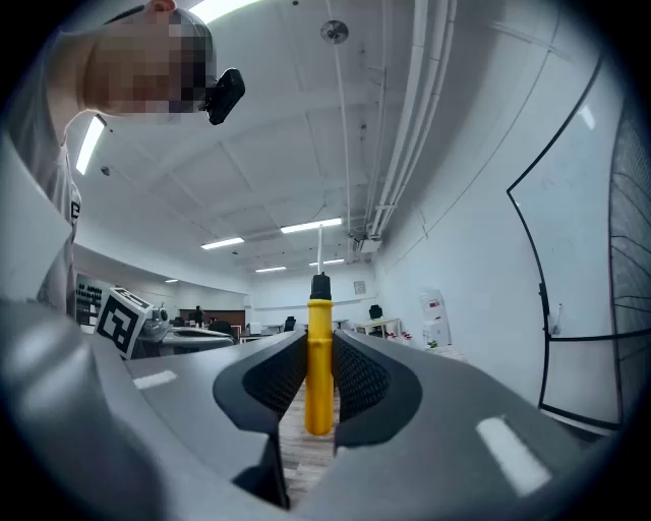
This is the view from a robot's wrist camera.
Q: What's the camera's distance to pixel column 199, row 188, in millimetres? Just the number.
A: 2540
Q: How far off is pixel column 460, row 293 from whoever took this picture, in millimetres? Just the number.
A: 1452
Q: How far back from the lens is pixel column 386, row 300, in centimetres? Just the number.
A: 486.2
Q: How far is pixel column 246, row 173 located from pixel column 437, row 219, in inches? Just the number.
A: 127.2
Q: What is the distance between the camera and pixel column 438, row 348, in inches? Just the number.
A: 39.8
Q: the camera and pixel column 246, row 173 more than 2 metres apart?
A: Yes
